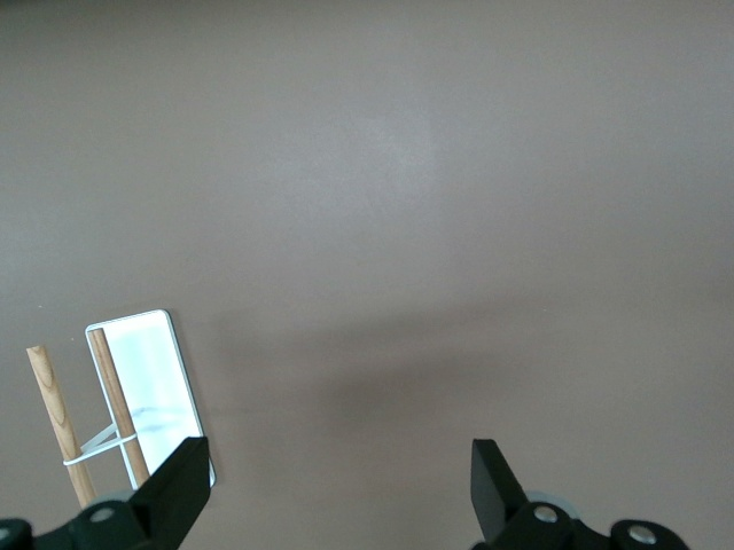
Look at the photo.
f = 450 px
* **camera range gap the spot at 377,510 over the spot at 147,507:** 457 mm
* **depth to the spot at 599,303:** 527 mm
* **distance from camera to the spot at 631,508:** 558 mm
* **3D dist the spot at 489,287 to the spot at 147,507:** 464 mm
